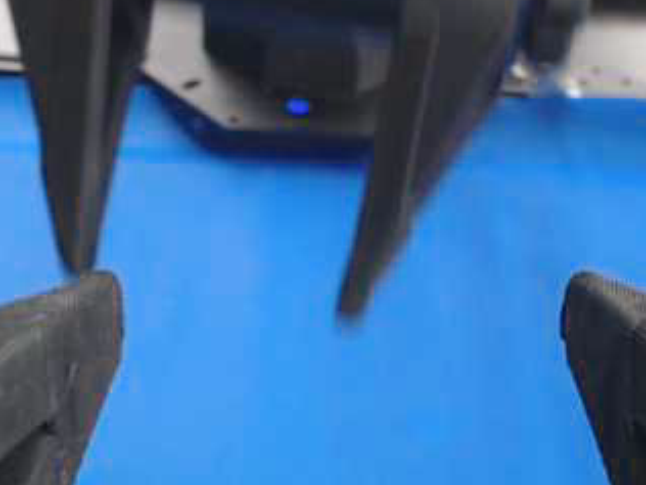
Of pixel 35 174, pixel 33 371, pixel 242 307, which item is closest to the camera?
pixel 33 371

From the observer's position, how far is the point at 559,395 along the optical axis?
0.580 meters

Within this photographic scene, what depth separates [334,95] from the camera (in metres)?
0.715

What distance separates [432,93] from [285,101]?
1.534 feet

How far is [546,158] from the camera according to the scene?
2.361 ft

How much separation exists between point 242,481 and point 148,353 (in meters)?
0.085

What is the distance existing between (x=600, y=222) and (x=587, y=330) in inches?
21.26

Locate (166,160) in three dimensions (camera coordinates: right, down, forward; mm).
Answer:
(-83, -44, 695)

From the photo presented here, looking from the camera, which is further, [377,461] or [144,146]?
[144,146]

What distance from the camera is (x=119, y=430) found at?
1.795 feet

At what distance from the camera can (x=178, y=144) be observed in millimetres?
706

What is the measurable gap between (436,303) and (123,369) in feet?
0.500

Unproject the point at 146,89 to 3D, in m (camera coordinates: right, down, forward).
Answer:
(-0.100, -0.087, 0.740)

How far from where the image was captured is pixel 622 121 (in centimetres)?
73.2

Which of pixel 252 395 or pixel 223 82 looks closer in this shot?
pixel 252 395

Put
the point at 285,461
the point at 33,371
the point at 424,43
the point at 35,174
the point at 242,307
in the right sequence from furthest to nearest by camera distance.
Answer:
the point at 35,174 > the point at 242,307 > the point at 285,461 > the point at 424,43 > the point at 33,371

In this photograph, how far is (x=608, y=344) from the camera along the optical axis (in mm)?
145

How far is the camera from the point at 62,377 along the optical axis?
14.3 centimetres

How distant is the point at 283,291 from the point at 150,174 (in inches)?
4.43

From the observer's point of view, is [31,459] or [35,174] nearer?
[31,459]

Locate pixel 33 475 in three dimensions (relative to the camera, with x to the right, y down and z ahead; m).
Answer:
(-0.031, 0.025, 0.140)

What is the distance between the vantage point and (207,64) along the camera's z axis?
73.4 cm

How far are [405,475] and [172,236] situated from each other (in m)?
0.184
